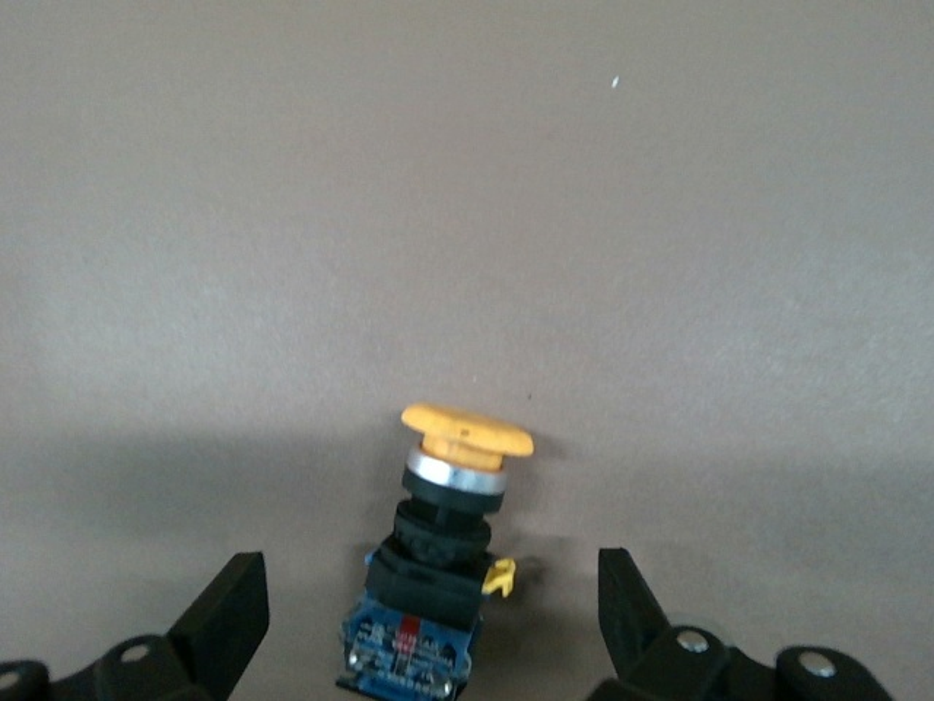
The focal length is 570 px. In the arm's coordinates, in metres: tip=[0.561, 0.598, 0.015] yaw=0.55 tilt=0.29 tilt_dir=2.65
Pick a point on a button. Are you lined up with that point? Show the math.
Button: pixel (447, 526)
Going straight down, the gripper lands at: (433, 558)
Offset right in the picture ≈ 0.007 m
Offset up in the picture ≈ 0.011 m
Picture right, in the arm's axes = (cos(yaw), sin(yaw)) = (cos(0.55), sin(0.55)) = (0.853, 0.523)
Picture up, in the arm's axes = (-sin(yaw), cos(yaw)) = (-0.523, 0.853)
Move = offset right × picture right + offset up × picture up = 0.007 × (0.853, 0.523) + 0.011 × (-0.523, 0.853) = (0.000, 0.013) m
Goal = tip + move = (0.561, 0.598) + (0.000, 0.013) = (0.561, 0.611) m
Distance to move = √(0.000² + 0.013²) = 0.013 m
Lined up (within 0.02 m)? 0.013 < 0.02, so yes
